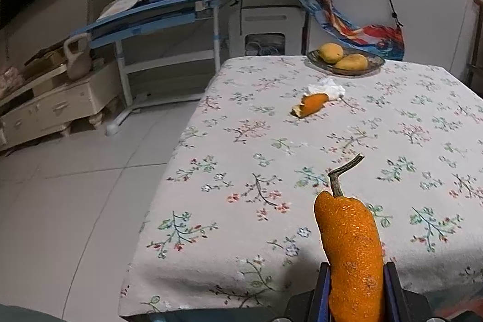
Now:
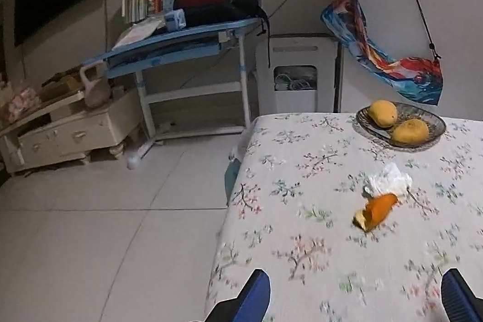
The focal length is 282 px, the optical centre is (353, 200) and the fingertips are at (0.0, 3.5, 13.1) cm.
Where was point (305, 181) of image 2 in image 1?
[257, 92]
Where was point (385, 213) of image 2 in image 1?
[317, 107]
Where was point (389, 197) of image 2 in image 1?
[321, 96]
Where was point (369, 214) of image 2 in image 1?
[304, 107]
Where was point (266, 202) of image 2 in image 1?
[224, 104]
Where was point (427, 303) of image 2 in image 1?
[342, 157]
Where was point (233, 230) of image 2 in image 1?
[197, 119]
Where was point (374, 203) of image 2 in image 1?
[307, 99]
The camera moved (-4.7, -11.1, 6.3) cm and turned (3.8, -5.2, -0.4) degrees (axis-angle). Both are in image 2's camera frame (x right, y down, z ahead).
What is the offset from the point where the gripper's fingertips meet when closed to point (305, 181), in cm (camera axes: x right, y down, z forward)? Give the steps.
Match in image 1: (257, 92)
Lens distortion: too large to triangulate
Depth ≈ 33.6 cm
Right of the camera = (x - centre x) · depth / focal length = (305 - 353) · 33.6 / 282 = -5.7 cm
Down from the camera = (y - centre y) · depth / focal length = (181 - 200) · 33.6 / 282 = -2.3 cm
From the fingertips = (right, down, depth) - fingertips = (-5.7, -2.3, 33.6) - (0.0, 3.5, 13.1) = (-5.7, -5.8, 20.5) cm
Would the fingertips close on that exact spot? no
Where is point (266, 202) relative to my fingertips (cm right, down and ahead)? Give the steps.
Match in image 1: (224, 104)
Lens distortion: too large to triangulate
Depth ≈ 30.1 cm
Right of the camera ≈ -9.6 cm
Down from the camera ≈ 0.2 cm
From the fingertips = (right, down, depth) - fingertips = (-9.6, 0.2, 30.1) - (0.0, 3.5, 13.1) = (-9.6, -3.3, 17.0) cm
Would the fingertips close on that exact spot? no
